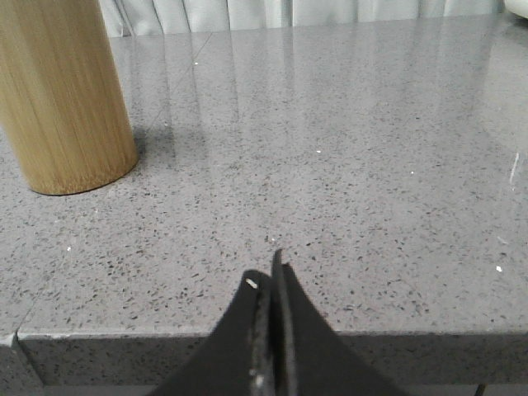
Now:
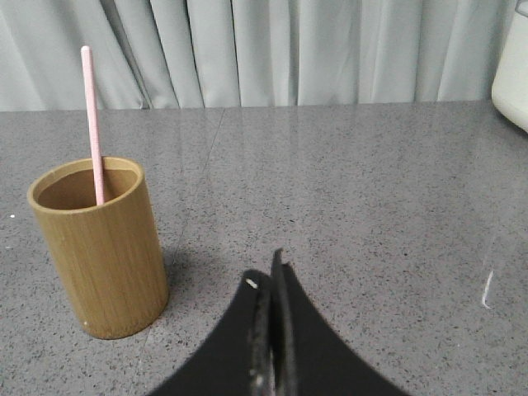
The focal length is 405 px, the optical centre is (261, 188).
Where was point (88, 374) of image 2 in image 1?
[31, 224]
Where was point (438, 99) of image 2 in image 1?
[445, 14]
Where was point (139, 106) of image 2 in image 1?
[120, 34]
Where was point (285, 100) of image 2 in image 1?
[278, 21]
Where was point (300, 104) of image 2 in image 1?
[295, 25]
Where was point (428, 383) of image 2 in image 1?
[454, 213]
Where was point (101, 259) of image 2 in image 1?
[39, 66]
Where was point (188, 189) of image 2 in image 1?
[168, 86]
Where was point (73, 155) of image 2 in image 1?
hidden
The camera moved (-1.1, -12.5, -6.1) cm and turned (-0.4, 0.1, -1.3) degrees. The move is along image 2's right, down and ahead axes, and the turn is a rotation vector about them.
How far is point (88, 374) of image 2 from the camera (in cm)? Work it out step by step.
Same point in image 1: (31, 224)
Lens distortion: small
Without the rotation = (31, 224) rotated by (0.4, -0.1, 1.3) degrees = (29, 216)
Parallax in y = 216 − 374 = -158 px
Pixels from centre = 216 − 188 = 28 px
Depth = (focal length × move down − pixels from centre × move ahead) / parallax = (405 × (-12.5) − 28 × (-6.1)) / (-158) = (-5062.5 − (-170.8)) / (-158) = -4891.7 / (-158) = 31.0 cm
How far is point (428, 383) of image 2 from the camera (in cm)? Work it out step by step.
Same point in image 1: (454, 213)
Lens distortion: small
Without the rotation = (454, 213) rotated by (0.4, -0.1, 1.3) degrees = (452, 215)
Parallax in y = 215 − 383 = -168 px
Pixels from centre = 215 − 188 = 27 px
Depth = (focal length × move down − pixels from centre × move ahead) / parallax = (405 × (-12.5) − 27 × (-6.1)) / (-168) = (-5062.5 − (-164.7)) / (-168) = -4897.8 / (-168) = 29.2 cm
